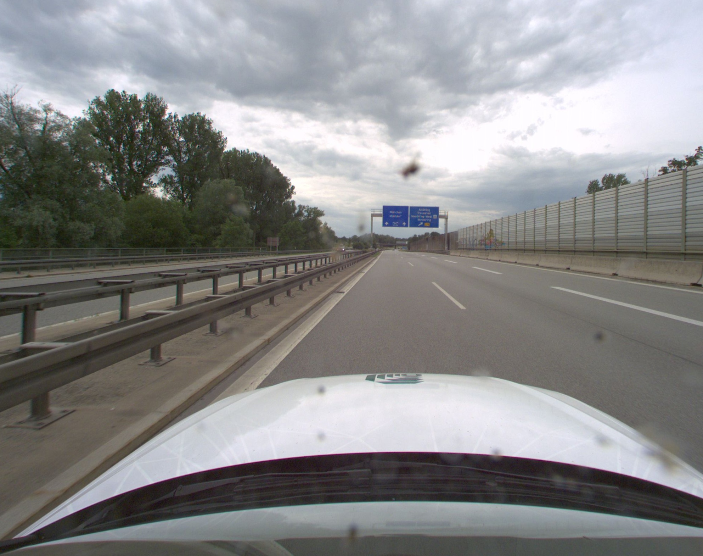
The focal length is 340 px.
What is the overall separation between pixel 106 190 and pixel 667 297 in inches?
2222

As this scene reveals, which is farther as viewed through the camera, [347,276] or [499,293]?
[347,276]

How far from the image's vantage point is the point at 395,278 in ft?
54.0

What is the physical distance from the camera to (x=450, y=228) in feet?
216

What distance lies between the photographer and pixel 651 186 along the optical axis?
13.5 m

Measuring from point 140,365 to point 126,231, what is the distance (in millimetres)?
59351

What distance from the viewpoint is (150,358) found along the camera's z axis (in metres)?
4.69

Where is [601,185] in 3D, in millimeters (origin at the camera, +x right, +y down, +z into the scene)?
(57725, -20747, 71633)

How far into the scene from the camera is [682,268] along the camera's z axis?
1073 cm

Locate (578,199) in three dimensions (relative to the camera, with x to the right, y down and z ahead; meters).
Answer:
(14.02, -4.73, 19.38)

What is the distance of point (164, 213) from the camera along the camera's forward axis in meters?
54.8

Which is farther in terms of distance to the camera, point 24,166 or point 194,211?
point 194,211

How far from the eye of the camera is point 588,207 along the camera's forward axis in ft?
60.2

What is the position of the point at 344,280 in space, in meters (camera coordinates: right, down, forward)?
(-0.19, 0.08, 14.90)

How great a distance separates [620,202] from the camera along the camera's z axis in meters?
15.5

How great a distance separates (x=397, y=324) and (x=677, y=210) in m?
13.7

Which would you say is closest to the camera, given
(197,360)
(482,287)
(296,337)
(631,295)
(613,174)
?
(197,360)

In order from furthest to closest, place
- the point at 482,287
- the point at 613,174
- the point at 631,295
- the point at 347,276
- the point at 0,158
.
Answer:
the point at 613,174, the point at 0,158, the point at 347,276, the point at 482,287, the point at 631,295

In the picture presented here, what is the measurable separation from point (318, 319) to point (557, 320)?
16.2 feet

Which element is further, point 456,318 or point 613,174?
point 613,174

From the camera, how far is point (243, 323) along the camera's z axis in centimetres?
673

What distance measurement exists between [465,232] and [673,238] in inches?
1527

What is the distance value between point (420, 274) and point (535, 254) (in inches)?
403
